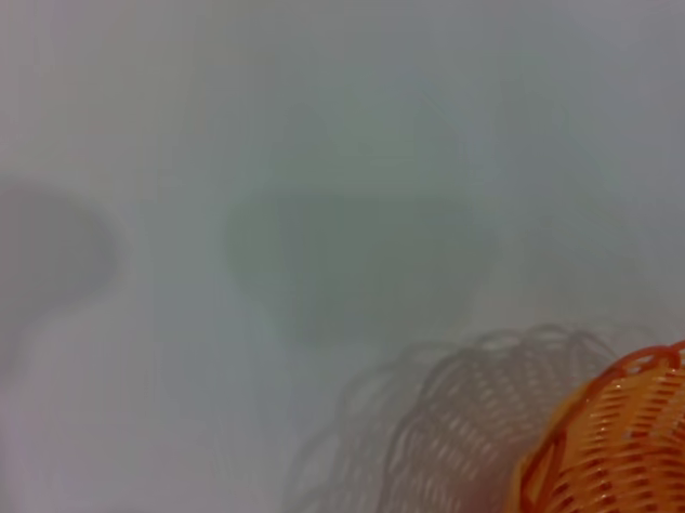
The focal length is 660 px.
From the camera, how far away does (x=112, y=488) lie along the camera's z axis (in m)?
0.158

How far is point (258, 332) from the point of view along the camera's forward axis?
0.194 metres

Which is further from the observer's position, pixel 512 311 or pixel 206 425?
pixel 512 311

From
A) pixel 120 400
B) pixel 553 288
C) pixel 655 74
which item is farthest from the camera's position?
pixel 655 74

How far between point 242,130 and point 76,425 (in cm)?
10.2

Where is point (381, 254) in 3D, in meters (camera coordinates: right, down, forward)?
(0.014, -0.001, 0.232)

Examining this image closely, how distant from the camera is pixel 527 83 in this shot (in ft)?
1.051

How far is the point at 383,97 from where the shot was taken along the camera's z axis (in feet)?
0.840

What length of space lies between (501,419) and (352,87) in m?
0.135

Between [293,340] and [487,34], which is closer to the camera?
[293,340]

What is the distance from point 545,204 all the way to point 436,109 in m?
0.070

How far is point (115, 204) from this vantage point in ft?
0.587

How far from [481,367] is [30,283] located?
157 millimetres

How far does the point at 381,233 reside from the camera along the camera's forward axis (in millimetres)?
235

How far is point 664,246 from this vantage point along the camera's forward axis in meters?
0.355

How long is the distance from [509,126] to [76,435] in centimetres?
22.4

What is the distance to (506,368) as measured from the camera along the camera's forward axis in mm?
254

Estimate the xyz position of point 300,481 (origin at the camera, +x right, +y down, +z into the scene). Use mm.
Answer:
(-12, 64, 188)

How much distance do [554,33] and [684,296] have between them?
0.154 meters

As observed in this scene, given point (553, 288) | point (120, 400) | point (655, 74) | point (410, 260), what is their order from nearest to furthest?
point (120, 400), point (410, 260), point (553, 288), point (655, 74)

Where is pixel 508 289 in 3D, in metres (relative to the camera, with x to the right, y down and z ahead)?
(0.067, 0.013, 0.268)

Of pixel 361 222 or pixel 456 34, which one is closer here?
pixel 361 222

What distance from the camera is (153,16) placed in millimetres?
204
